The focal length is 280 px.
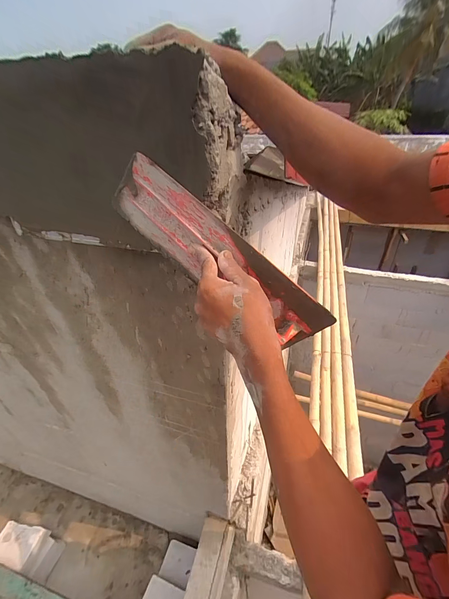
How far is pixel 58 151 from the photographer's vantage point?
0.340 m

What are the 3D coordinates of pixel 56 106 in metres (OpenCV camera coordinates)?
(-0.183, -0.210, 0.303)

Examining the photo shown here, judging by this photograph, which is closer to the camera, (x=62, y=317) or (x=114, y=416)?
(x=62, y=317)

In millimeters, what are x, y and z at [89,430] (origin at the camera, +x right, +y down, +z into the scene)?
(-472, 459, 978)

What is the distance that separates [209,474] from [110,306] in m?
0.656

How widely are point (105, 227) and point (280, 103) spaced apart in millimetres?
266

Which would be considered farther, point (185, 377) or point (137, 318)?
point (185, 377)

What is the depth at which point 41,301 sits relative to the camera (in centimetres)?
61.0

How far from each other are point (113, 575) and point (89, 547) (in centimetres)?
20.4

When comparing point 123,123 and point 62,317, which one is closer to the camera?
point 123,123

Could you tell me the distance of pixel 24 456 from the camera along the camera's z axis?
1611 mm

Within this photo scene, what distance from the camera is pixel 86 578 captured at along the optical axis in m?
1.436

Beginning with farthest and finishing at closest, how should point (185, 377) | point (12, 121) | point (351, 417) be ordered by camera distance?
point (351, 417)
point (185, 377)
point (12, 121)

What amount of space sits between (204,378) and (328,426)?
1.137m

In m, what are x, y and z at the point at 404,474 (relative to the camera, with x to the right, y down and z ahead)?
(0.193, 0.188, 0.299)

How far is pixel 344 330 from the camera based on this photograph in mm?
1993

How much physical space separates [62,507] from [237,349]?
7.007ft

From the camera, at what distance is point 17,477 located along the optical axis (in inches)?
73.12

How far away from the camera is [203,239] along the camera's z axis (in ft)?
1.083

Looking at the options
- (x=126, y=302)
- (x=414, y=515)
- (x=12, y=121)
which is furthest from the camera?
(x=126, y=302)

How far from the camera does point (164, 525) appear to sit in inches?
59.98

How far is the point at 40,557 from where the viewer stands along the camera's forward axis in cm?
137.1

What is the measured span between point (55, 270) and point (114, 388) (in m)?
0.364
